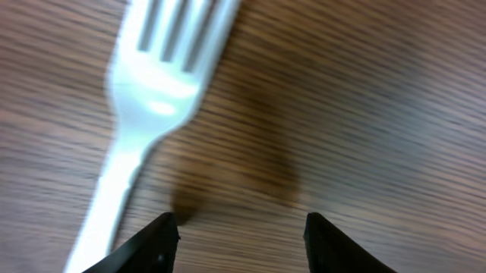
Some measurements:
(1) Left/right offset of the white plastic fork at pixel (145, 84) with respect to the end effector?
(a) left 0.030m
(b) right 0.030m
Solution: a
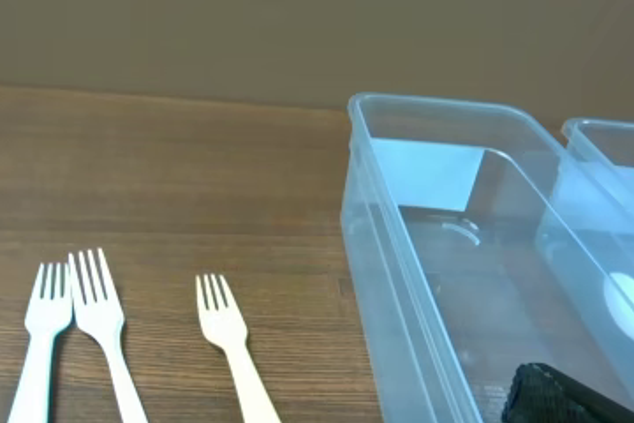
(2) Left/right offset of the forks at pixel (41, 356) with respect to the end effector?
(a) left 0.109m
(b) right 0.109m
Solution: a
